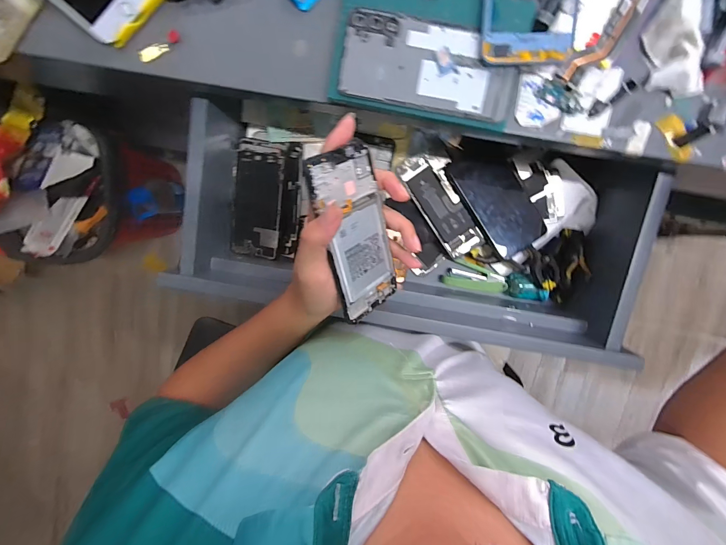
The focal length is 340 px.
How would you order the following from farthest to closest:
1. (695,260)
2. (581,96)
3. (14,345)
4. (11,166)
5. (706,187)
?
1. (14,345)
2. (695,260)
3. (11,166)
4. (706,187)
5. (581,96)

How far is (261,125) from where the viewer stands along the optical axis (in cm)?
46.0

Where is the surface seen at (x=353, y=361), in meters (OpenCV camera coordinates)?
(-0.009, 0.082, 0.314)

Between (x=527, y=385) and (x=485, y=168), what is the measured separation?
2.851 feet

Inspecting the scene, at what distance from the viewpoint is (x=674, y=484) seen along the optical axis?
0.299 meters

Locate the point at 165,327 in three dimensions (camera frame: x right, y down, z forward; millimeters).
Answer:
(-665, 185, 1139)

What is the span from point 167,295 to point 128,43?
95.4cm

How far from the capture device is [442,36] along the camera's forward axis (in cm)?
29.7

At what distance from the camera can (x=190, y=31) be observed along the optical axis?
1.058ft

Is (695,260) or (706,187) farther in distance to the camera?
(695,260)

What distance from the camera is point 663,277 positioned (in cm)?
104.1

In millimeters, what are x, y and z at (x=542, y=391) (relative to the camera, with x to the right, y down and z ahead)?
(575, 380, 1084)

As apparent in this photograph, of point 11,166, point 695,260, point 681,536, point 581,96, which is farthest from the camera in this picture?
point 695,260

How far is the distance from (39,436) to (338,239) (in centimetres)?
156.6

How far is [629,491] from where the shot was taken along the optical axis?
0.251 metres

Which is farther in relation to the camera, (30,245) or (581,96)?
(30,245)

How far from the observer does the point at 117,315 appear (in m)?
1.132

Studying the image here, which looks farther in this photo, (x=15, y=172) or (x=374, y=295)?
(x=15, y=172)

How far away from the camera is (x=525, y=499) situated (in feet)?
0.636

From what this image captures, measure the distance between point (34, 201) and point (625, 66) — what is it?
989 mm

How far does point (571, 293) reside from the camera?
1.558 ft

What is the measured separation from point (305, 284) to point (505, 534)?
0.212 m

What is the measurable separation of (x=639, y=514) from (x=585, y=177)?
39.0 cm
